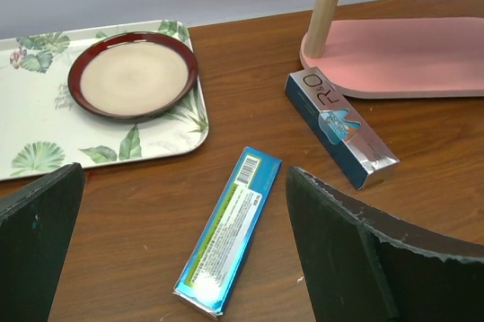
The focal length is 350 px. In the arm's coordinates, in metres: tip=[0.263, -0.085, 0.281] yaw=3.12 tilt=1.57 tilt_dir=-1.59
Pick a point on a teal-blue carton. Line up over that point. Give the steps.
Teal-blue carton: pixel (206, 283)
Going straight down, the gripper lands at: (204, 309)
Error right in the image ≈ 0.002 m
Error up in the image ≈ 0.023 m
Image right, in the arm's axes = (cos(yaw), sin(yaw)) = (cos(3.12), sin(3.12)) = (-1.000, 0.022)
Image up, in the arm's axes = (-sin(yaw), cos(yaw)) = (-0.022, -1.000)
Move = error right × image right + error up × image up = 0.002 × (-1.000, 0.022) + 0.023 × (-0.022, -1.000) = (-0.003, -0.023) m
Target = tip + move = (0.263, -0.085) + (-0.003, -0.023) = (0.260, -0.108) m
Length of the move = √((-0.003)² + (-0.023)²) = 0.023 m
Lined up before the move (within 0.02 m)? 0.023 ≥ 0.02, so no
